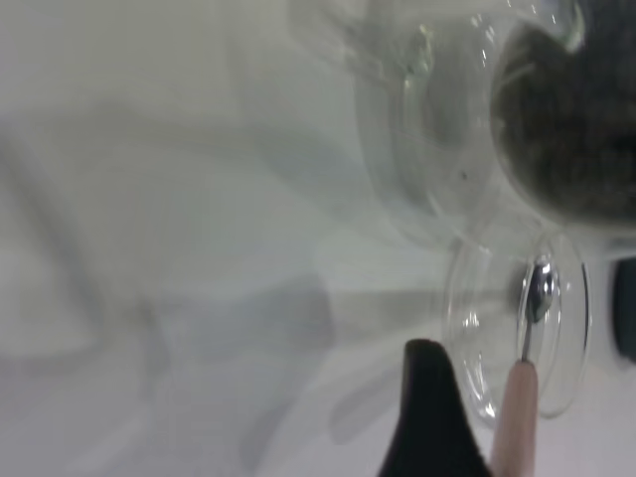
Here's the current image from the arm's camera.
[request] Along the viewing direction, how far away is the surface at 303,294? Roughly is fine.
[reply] Approximately 18 cm.
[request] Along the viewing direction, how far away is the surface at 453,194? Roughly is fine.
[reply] Approximately 22 cm.
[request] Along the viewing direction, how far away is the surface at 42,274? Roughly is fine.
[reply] Approximately 12 cm.
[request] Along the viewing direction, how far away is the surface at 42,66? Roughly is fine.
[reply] Approximately 12 cm.
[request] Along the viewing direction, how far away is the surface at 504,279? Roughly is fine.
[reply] Approximately 26 cm.
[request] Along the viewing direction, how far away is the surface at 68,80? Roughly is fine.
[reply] Approximately 12 cm.
